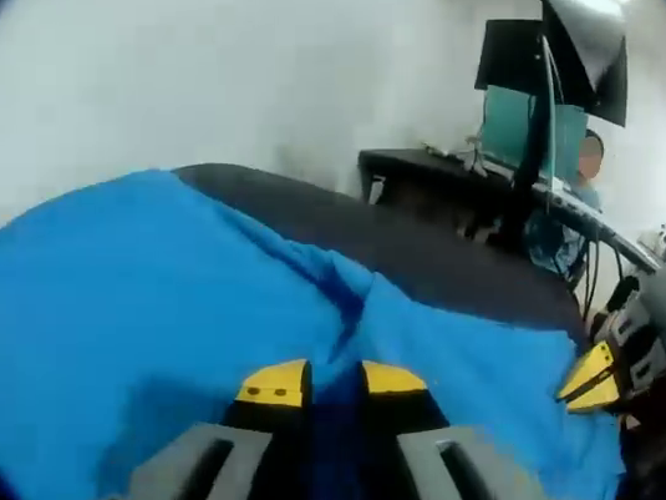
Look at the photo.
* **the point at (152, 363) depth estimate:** 10 cm
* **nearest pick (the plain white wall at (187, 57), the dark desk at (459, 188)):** the plain white wall
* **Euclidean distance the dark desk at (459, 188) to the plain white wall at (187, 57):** 103 cm
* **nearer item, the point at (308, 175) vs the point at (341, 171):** the point at (308, 175)
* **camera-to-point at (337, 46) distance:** 65 cm
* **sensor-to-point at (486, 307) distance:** 19 cm
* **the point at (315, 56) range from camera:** 61 cm
